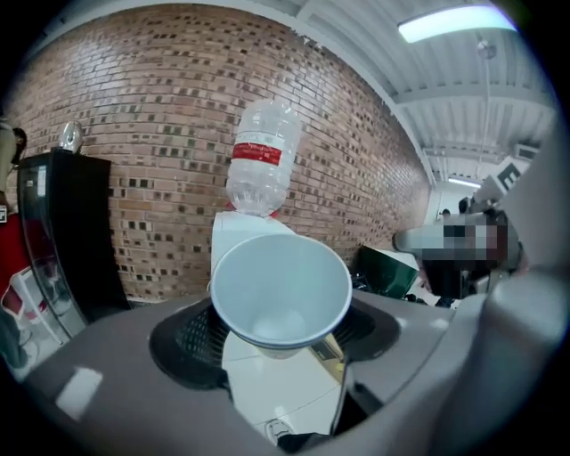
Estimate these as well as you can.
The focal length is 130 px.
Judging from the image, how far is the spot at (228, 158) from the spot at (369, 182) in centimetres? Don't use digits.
One hundred thirty-three centimetres.
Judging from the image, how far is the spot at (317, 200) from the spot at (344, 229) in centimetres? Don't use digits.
Forty-six centimetres.
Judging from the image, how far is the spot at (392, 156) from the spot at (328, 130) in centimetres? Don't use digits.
One hundred seventeen centimetres.
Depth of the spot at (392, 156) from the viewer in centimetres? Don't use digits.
One hundred thirty-four centimetres.
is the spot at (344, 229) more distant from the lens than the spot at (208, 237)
Yes.
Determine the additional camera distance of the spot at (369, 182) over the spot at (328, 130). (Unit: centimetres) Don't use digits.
Thirty-six centimetres.
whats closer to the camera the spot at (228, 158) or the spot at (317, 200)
The spot at (228, 158).
